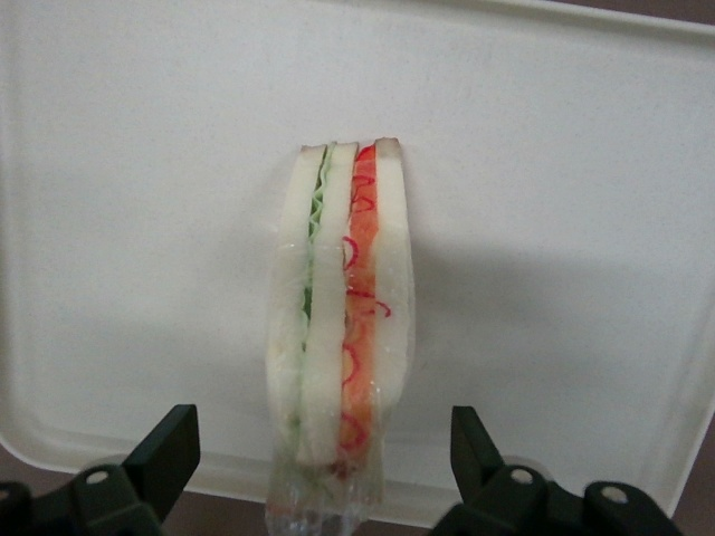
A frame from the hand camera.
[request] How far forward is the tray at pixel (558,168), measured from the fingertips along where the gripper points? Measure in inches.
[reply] I'd say 2.2 inches.
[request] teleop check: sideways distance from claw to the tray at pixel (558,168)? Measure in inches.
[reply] From here, 4.1 inches right.
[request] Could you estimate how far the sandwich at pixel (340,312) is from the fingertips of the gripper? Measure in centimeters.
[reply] It's 4.2 centimeters.
